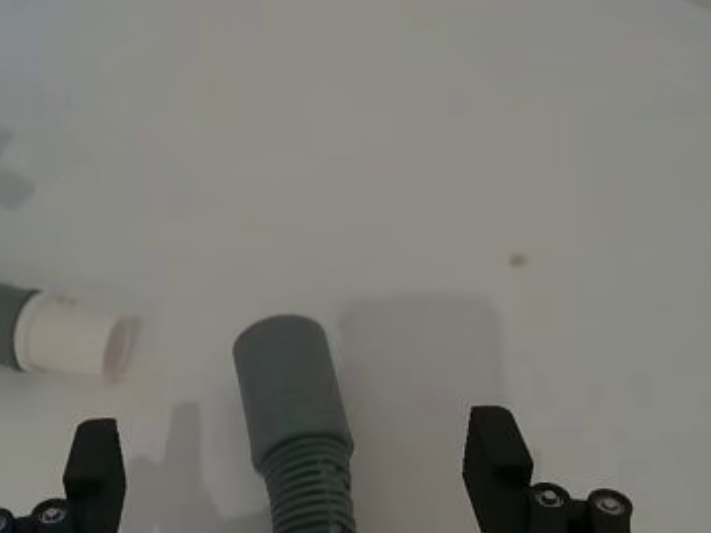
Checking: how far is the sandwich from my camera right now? There isn't a sandwich in this view.
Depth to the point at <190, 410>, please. 22.6 centimetres.
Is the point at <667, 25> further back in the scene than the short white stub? Yes.
